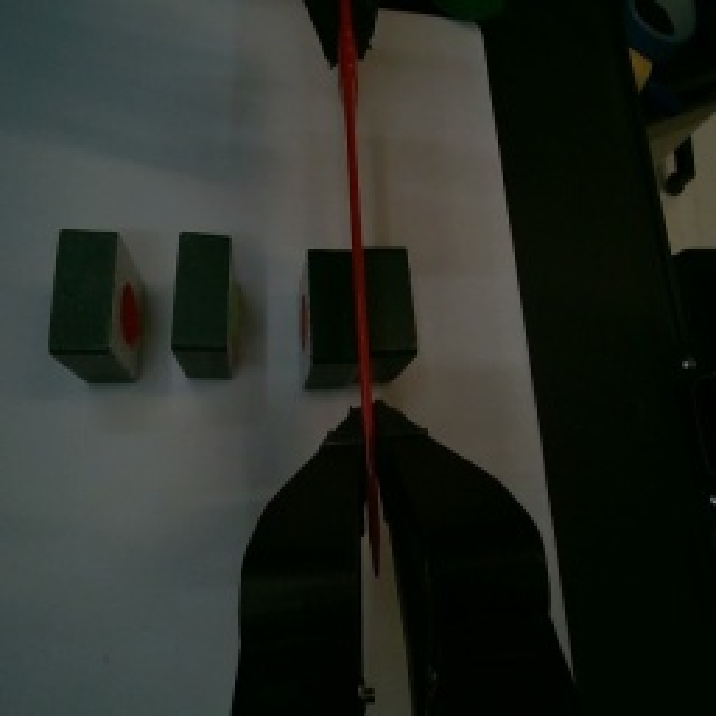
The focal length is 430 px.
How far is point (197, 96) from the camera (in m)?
0.219
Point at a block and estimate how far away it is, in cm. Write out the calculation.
Location: (99, 297)
Edges: (54, 303), (140, 310)
Span in pixels = √((140 − 54)² + (310 − 303)²) = 86 px
Real span ≈ 3.3 cm
Distance from the camera = focal length × real span ÷ span in pixels = 430 × 3.3 ÷ 86 = 16.5 cm
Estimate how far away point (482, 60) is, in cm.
25.4
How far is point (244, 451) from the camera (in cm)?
18.4
